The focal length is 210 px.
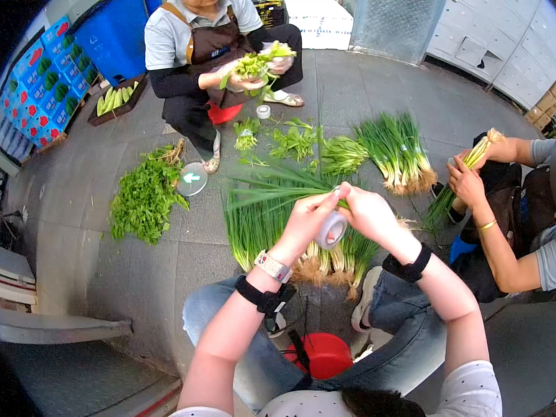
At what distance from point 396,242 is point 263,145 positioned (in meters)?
0.837

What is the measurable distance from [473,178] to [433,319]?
38.7 centimetres

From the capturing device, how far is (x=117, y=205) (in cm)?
99.1

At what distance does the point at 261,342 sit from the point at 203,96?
814 millimetres

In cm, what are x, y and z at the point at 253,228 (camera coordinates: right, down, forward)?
(-9.7, 7.7, 82.5)

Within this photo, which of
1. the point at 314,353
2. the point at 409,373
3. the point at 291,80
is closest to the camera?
the point at 409,373

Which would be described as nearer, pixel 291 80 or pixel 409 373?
pixel 409 373

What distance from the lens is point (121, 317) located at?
0.798 metres

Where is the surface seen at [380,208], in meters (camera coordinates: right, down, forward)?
(0.163, -0.001, 0.316)

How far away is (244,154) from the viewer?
0.968 meters

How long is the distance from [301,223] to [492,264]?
49.5 cm

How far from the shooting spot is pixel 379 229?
0.303 meters

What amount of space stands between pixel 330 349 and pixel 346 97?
1.281 m

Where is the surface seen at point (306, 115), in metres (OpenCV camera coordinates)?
(0.142, -0.496, 1.057)

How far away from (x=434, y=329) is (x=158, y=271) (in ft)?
3.390

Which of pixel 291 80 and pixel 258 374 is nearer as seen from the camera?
pixel 258 374

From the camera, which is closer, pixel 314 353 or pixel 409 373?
pixel 409 373

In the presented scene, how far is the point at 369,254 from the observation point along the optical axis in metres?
0.766

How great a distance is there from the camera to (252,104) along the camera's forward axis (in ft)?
3.702

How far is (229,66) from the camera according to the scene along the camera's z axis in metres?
0.487

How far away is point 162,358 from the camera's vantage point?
0.720 meters

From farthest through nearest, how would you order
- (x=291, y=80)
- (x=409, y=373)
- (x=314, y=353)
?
(x=291, y=80), (x=314, y=353), (x=409, y=373)

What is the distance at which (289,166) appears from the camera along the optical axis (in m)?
0.948
